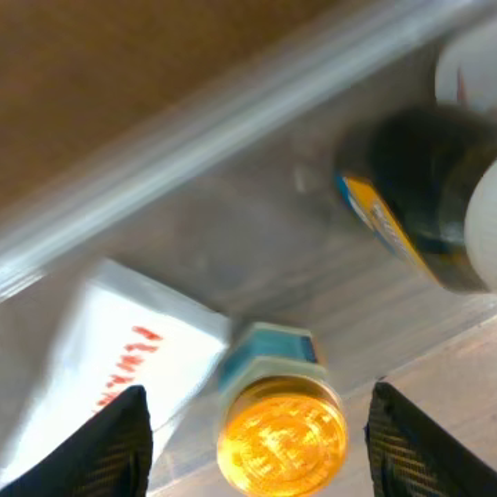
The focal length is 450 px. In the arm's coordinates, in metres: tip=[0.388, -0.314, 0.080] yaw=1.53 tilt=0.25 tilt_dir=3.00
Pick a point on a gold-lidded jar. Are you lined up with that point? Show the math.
Gold-lidded jar: at (282, 443)
Going straight down, the gripper lands at: (255, 287)
Gap right in the image ≈ 0.007 m
Gap up in the image ≈ -0.031 m
Image right, in the arm's axes = (cos(yaw), sin(yaw)) = (cos(1.53), sin(1.53)) = (0.041, 0.999)
Image up, in the arm's axes = (-sin(yaw), cos(yaw)) = (-0.999, 0.041)
Move = gap right * image right + gap up * image up = 0.007 * (0.041, 0.999) + (-0.031) * (-0.999, 0.041) = (0.031, 0.006) m
Target = tip + move = (0.388, -0.314) + (0.031, 0.006) = (0.419, -0.308) m
Length of the move = sqrt(0.031^2 + 0.006^2) = 0.032 m
Lined up (within 0.02 m)? 0.032 >= 0.02, so no
